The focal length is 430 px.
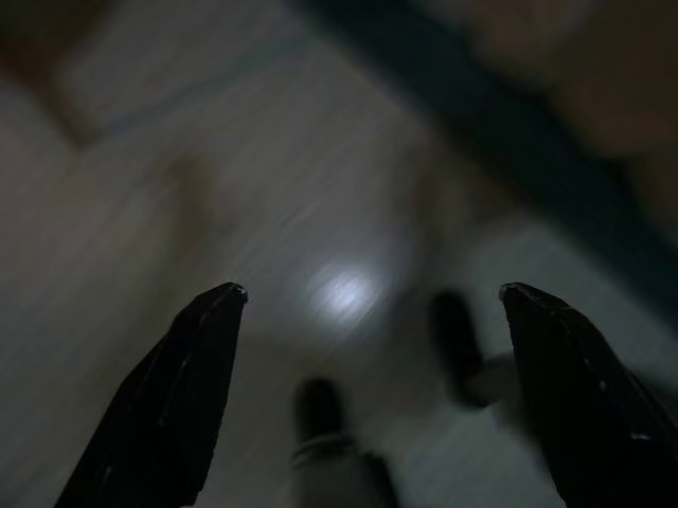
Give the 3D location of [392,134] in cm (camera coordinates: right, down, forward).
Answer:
(8.6, -20.4, 74.6)

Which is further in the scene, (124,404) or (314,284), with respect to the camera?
(314,284)

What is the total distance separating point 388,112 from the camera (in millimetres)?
752

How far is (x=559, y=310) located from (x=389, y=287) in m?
0.59

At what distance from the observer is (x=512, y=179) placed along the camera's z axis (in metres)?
0.73

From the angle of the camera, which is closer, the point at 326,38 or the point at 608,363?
the point at 608,363

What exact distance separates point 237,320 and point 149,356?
30mm

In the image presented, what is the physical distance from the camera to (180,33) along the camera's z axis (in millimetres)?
745

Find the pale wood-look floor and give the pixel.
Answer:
(213, 191)

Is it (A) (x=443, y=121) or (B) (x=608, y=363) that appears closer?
(B) (x=608, y=363)

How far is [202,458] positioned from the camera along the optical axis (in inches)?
3.15

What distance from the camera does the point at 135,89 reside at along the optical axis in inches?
28.98

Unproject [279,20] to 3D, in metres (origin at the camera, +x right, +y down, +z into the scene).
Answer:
(-0.112, -0.407, 0.751)

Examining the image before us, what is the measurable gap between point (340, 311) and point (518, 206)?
1.204 ft

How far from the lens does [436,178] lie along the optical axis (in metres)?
0.74

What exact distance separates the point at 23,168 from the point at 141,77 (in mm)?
252

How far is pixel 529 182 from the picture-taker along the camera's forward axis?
715mm

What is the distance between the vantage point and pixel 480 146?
73.0 cm
